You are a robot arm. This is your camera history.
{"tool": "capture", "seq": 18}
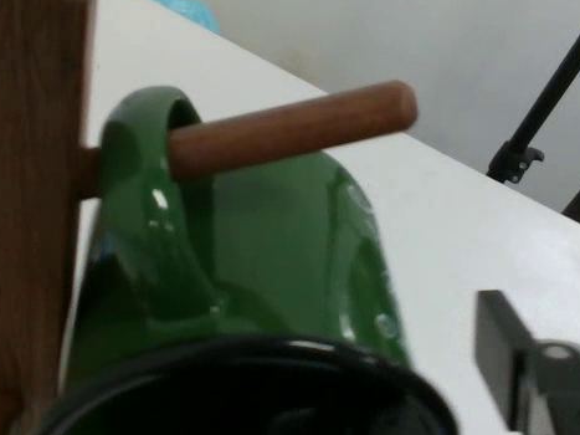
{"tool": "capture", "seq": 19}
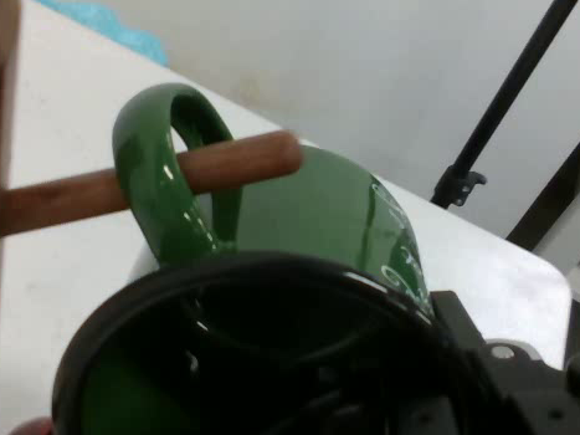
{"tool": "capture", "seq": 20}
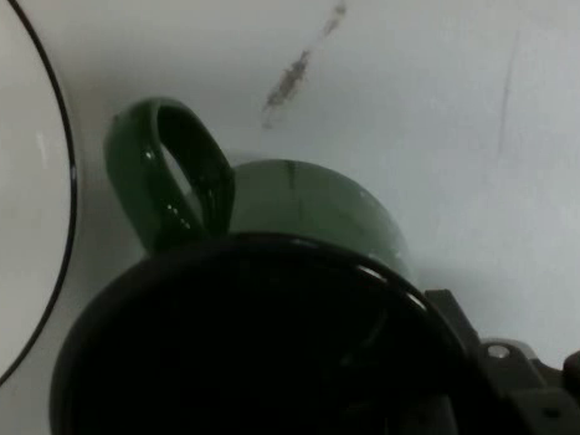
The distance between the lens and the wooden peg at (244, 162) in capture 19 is 6.4 in.
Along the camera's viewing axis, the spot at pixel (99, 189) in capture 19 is 6.2 in out.
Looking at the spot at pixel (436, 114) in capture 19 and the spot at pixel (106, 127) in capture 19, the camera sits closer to the spot at pixel (106, 127) in capture 19.
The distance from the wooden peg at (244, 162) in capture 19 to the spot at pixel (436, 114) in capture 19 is 35.4 in.
